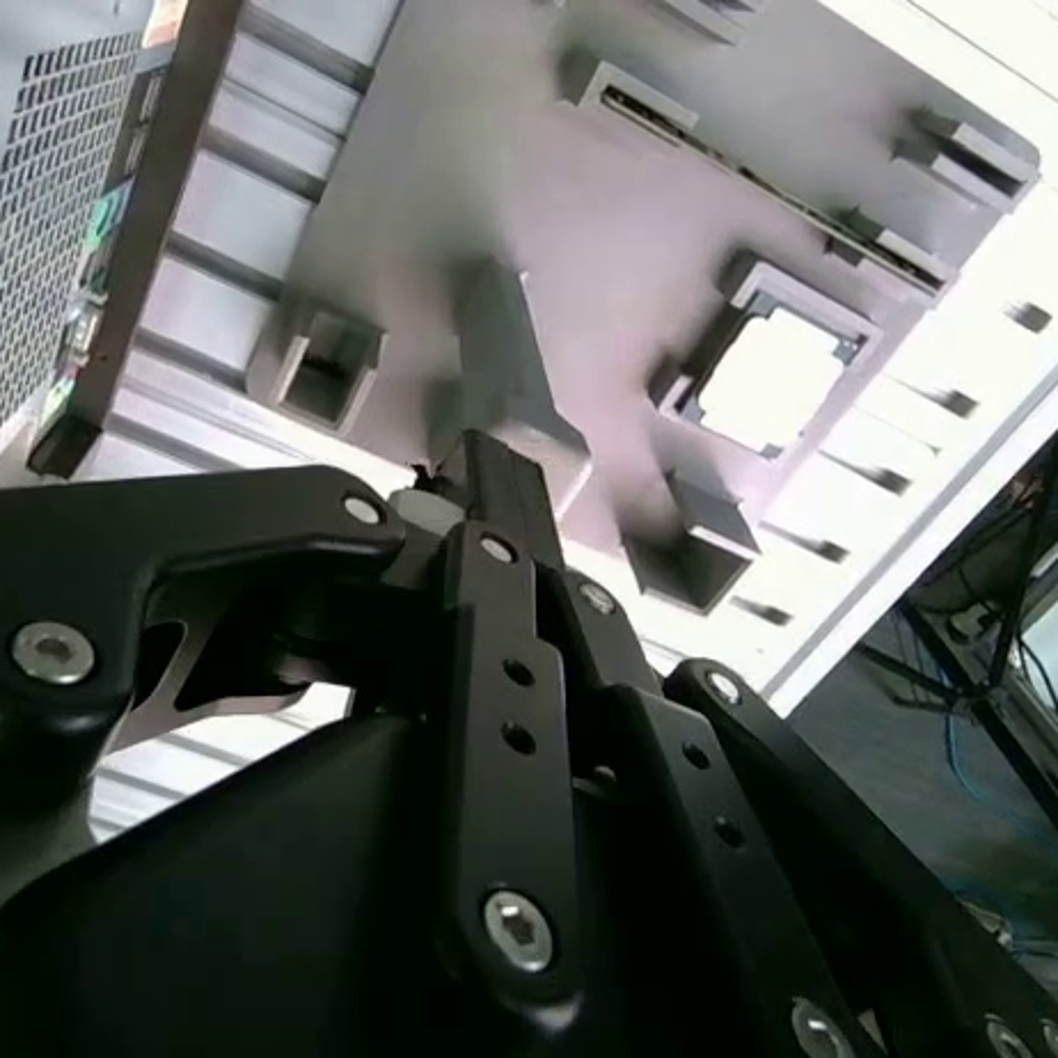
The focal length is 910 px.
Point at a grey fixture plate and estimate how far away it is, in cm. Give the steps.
Location: (468, 161)
Opposite edges: (356, 124), (889, 353)
Apparent span = sqrt((889 - 356)**2 + (353 - 124)**2) = 580 px
Physical span ~ 21.5 cm
Depth = focal length * physical span / apparent span = 910 * 21.5 / 580 = 33.7 cm
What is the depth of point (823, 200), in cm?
31.4
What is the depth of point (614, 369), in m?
0.349
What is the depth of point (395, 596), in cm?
11.0
